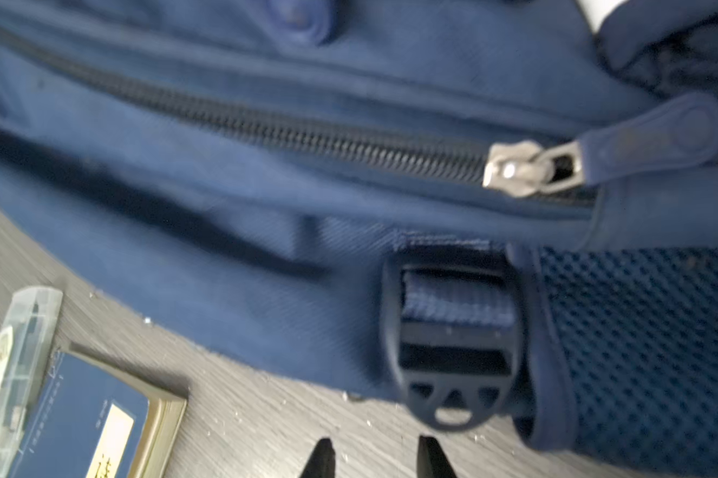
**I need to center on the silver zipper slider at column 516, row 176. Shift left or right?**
Right, that's it.

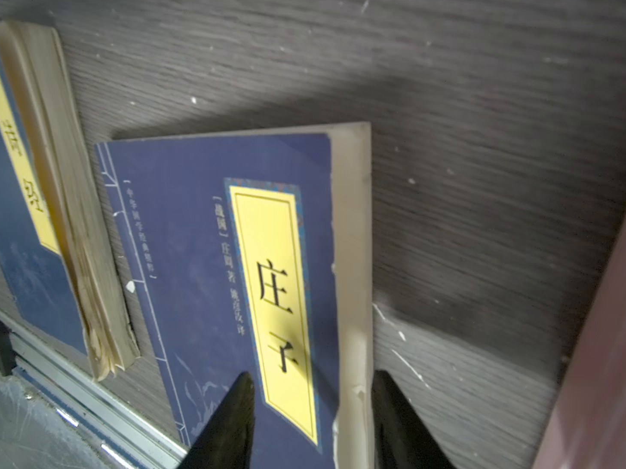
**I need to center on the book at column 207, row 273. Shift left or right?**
Left, that's it.

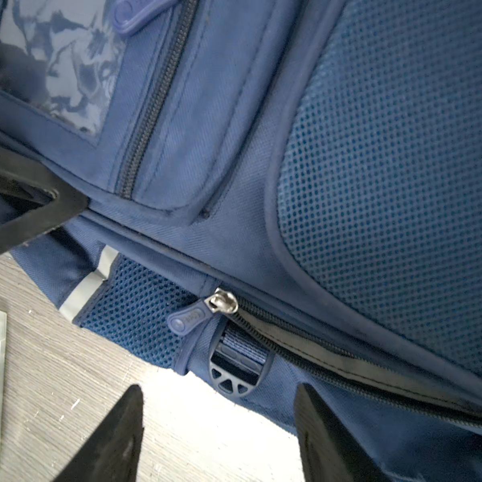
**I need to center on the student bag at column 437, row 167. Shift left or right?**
Right, that's it.

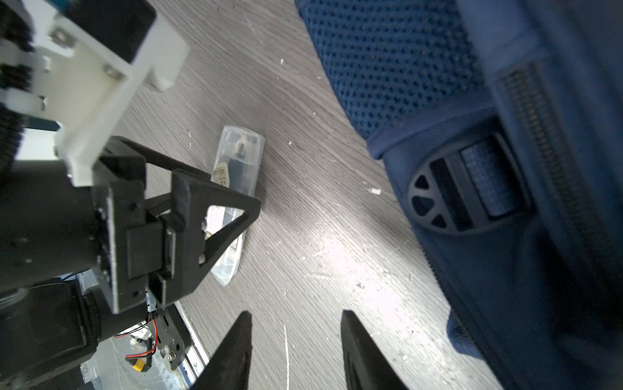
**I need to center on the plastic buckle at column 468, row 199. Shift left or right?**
Right, that's it.

